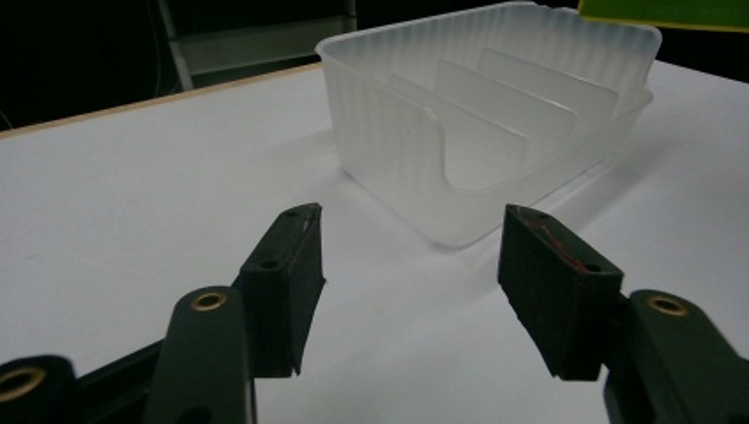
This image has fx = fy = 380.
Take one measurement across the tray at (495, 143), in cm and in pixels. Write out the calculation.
Real size ≈ 25.6 cm
Edges: (338, 153), (653, 90)
Size in pixels = √((653 − 338)² + (153 − 90)²) = 321 px
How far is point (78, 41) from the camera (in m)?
1.233
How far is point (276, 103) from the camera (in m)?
0.392
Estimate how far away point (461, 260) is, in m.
0.234
